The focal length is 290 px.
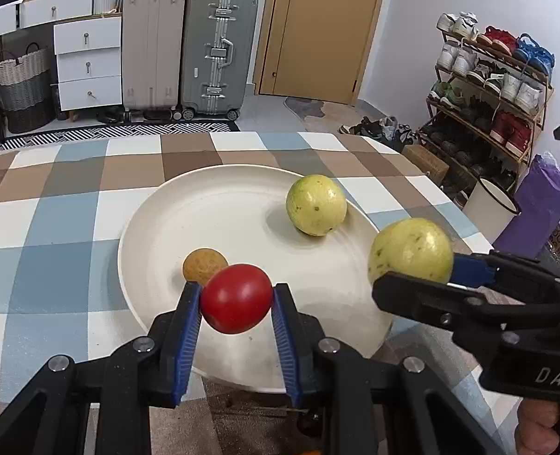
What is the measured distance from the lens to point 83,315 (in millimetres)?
167

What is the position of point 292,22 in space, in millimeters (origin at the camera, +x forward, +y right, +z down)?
(2036, 182, -1787)

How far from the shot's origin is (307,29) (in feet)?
6.969

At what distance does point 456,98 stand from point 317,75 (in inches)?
58.51

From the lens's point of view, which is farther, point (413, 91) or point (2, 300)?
point (413, 91)

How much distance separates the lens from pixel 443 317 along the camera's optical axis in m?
0.099

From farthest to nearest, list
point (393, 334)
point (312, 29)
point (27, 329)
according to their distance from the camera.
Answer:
point (312, 29) > point (393, 334) > point (27, 329)

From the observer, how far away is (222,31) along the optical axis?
1214 mm

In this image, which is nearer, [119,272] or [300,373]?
[300,373]

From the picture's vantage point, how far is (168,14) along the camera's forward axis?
3.332 feet

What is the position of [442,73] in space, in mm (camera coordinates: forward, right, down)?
(1580, 1209, -1052)

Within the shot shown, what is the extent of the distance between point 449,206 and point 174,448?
0.489m

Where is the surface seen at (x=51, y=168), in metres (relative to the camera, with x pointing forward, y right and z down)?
(0.267, -0.282, -0.073)

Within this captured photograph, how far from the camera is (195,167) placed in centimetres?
33.4

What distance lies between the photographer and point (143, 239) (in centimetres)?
21.2

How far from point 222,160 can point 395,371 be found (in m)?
0.331

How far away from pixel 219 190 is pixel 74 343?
0.656ft

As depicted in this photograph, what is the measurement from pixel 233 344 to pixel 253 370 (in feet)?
0.080

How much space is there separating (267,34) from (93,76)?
5.199 feet

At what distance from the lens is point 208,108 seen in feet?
4.983

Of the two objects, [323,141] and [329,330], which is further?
[323,141]

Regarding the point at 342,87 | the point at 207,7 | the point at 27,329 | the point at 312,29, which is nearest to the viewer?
the point at 27,329

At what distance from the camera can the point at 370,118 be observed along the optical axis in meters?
2.641
